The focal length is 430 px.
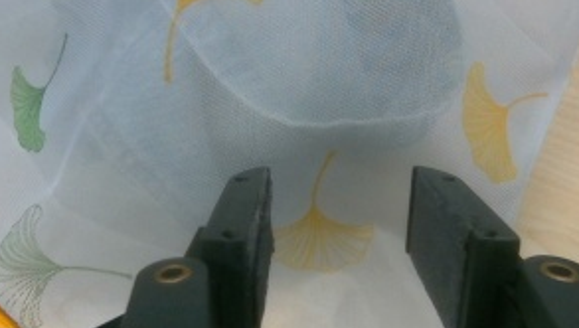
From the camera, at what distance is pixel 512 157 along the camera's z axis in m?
0.178

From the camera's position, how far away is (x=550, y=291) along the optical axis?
0.060 meters

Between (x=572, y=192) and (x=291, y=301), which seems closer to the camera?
(x=291, y=301)

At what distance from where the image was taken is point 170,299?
0.212ft

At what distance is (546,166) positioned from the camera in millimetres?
248

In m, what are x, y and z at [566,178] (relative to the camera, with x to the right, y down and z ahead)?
(0.160, 0.009, 0.243)

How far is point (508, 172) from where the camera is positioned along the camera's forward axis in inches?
7.00

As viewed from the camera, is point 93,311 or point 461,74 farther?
point 93,311

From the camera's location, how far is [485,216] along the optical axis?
2.99 inches

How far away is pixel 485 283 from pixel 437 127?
0.365 ft

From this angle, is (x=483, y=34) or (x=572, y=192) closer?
(x=483, y=34)

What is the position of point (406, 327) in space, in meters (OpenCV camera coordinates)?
(0.053, 0.074, 0.191)

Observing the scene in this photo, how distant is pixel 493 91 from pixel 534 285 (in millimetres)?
129

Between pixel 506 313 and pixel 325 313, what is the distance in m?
0.136

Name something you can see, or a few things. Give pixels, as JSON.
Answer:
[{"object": "mesh", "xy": [178, 83]}]

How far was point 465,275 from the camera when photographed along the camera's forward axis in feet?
0.231

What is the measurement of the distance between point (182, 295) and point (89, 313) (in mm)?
158

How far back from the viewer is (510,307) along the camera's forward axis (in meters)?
0.067
